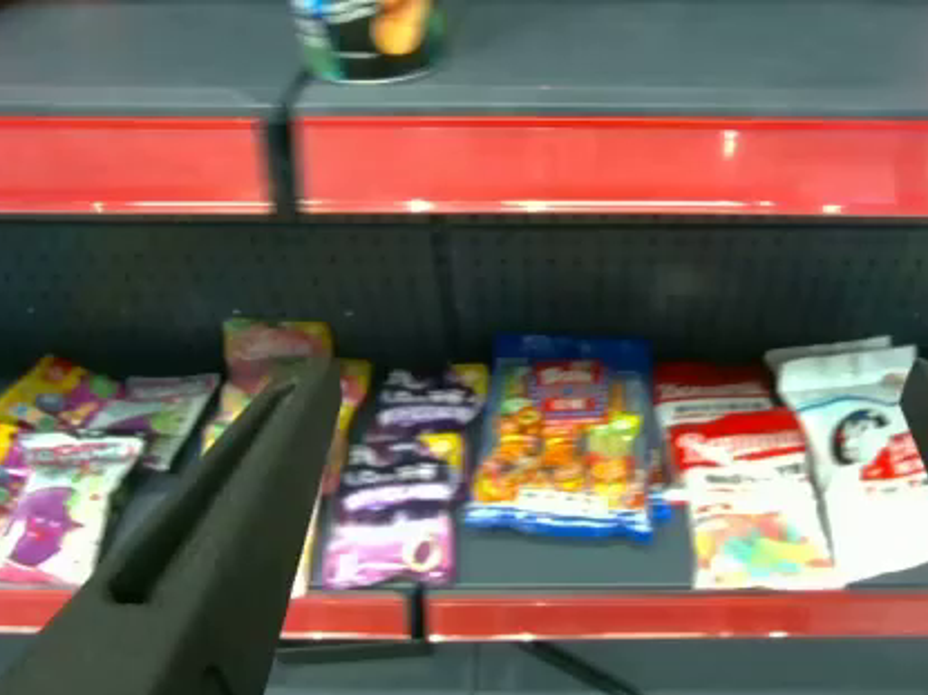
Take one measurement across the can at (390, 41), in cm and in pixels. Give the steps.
Physical size ≈ 6.3 cm
Endpoints: (300, 41), (441, 41)
Apparent size = 441 - 300 = 141 px
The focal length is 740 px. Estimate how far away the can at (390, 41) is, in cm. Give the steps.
Depth = focal length * physical size / apparent size = 740 * 6.3 / 141 = 33.1 cm
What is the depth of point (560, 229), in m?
0.703
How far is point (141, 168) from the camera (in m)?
0.328
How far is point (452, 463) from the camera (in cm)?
68.8
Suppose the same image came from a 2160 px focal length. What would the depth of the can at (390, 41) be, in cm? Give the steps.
Depth = focal length * physical size / apparent size = 2160 * 6.3 / 141 = 96.5 cm
